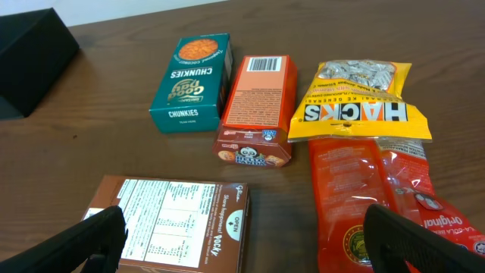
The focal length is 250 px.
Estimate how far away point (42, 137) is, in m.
0.336
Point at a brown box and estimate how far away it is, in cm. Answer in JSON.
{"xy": [251, 143], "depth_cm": 23.2}
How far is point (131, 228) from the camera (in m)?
0.210
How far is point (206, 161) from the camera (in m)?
0.272
